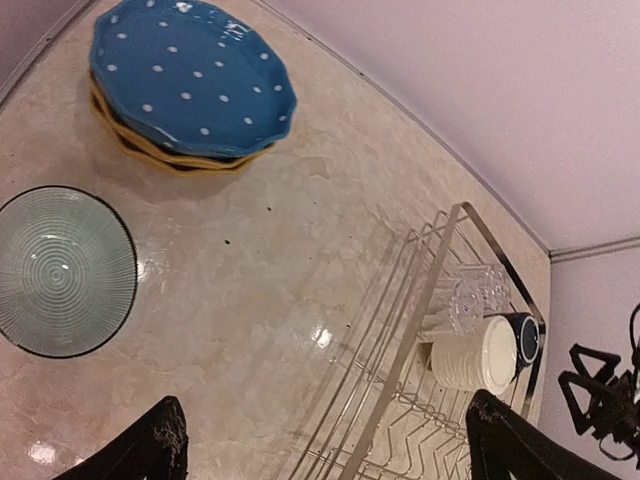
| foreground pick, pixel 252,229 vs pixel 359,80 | Pixel 252,229. |
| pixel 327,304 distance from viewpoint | 38.6cm. |
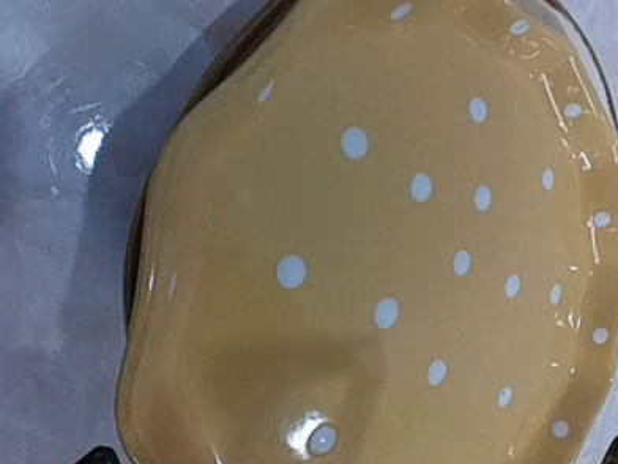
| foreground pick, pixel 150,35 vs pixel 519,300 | Pixel 150,35. |
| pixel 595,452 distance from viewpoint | 28.7cm. |
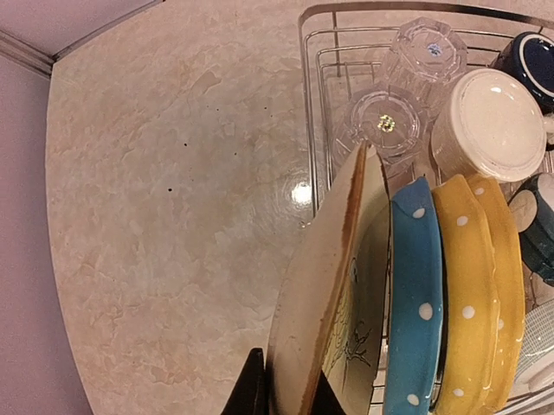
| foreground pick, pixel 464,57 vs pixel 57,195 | Pixel 464,57. |
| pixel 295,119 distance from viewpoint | 34.6cm. |
